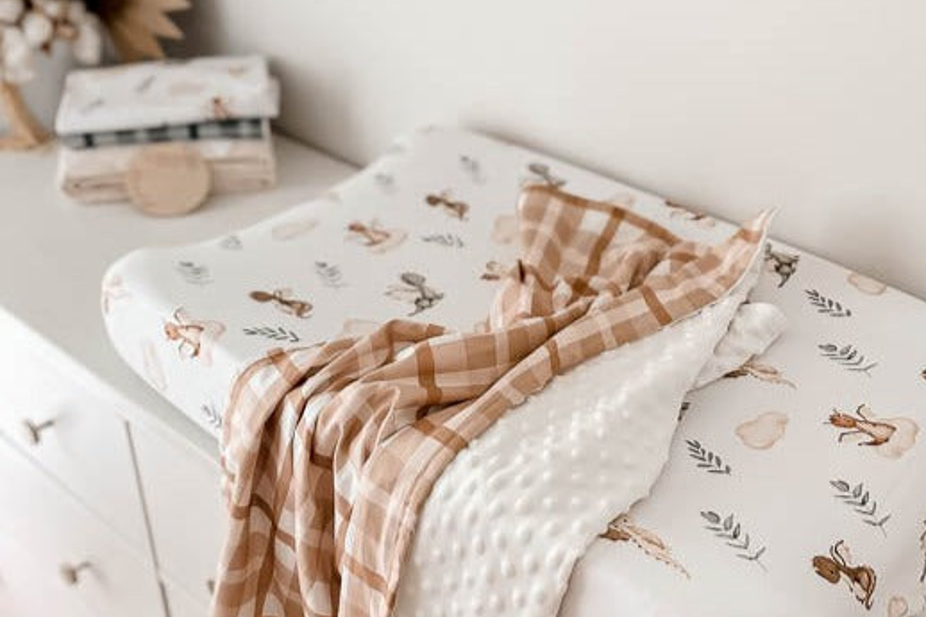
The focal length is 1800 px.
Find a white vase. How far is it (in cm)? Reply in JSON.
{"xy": [47, 83], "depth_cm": 200.2}
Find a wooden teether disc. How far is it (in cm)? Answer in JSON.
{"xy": [168, 179], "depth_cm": 184.6}
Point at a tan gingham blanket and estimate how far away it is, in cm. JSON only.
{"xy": [372, 492], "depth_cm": 135.0}
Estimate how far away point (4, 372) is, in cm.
178.2
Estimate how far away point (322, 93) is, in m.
1.967
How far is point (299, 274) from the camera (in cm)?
158.2
